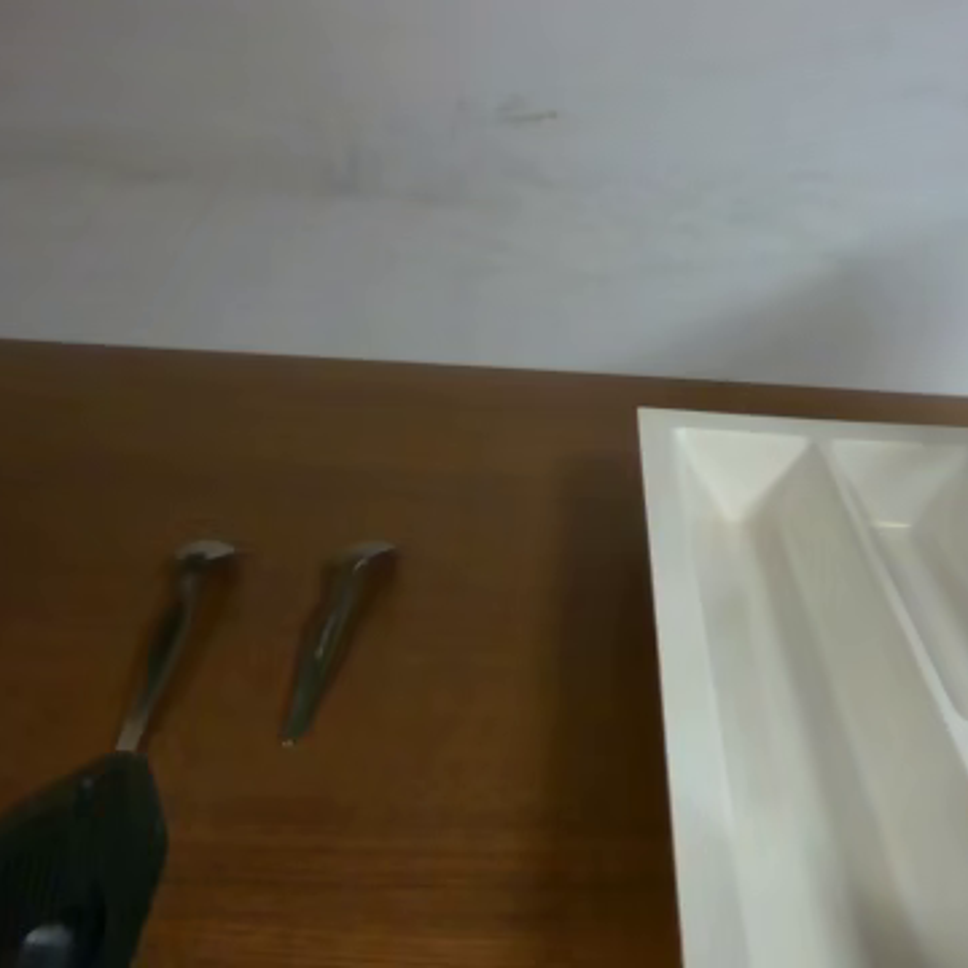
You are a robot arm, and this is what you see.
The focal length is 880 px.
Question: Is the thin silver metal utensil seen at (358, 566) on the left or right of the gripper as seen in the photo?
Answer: Left.

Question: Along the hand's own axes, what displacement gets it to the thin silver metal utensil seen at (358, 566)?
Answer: Left by 4.1 in, down by 5.6 in, forward by 11.1 in.

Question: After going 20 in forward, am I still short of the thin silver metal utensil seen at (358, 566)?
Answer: No.

